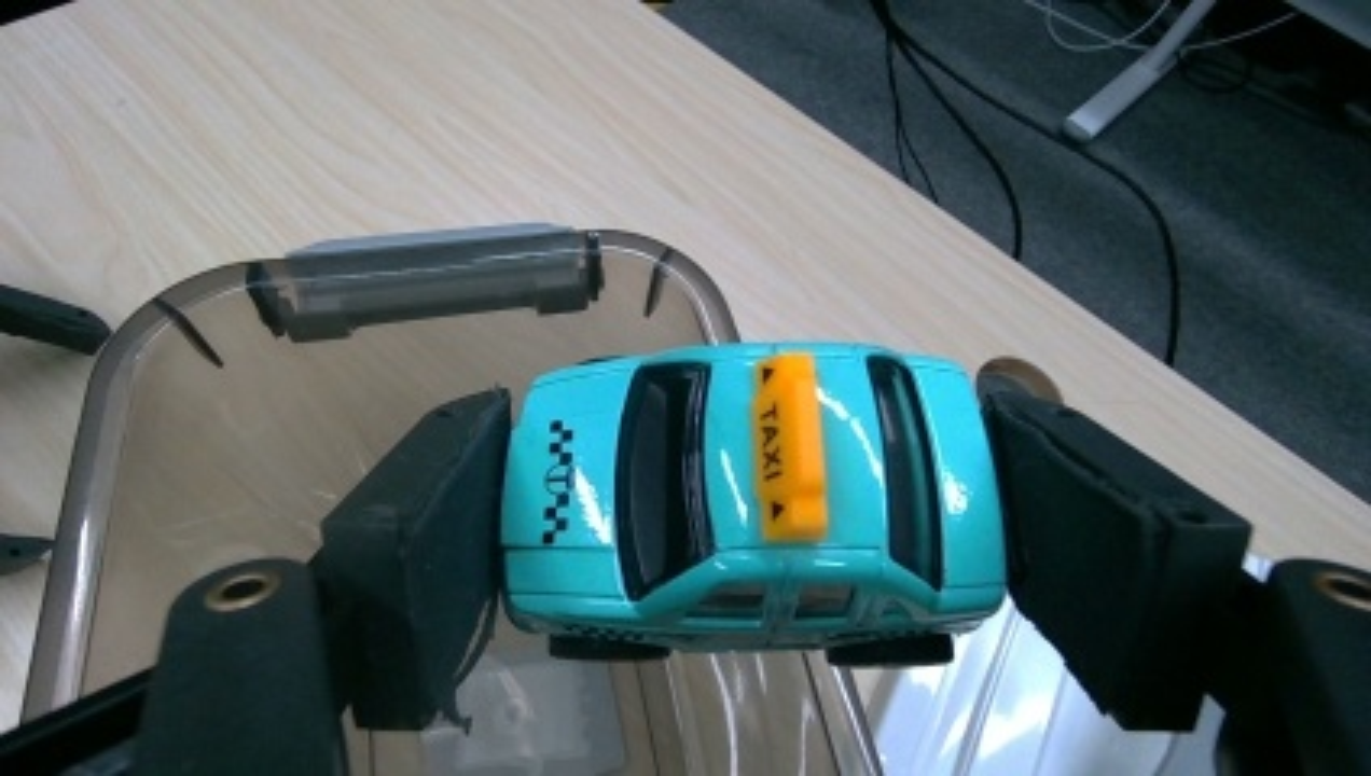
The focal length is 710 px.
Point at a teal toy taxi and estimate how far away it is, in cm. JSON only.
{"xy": [755, 499], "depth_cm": 7.6}
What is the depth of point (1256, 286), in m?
1.337
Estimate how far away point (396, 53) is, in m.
0.423
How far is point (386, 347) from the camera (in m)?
0.226
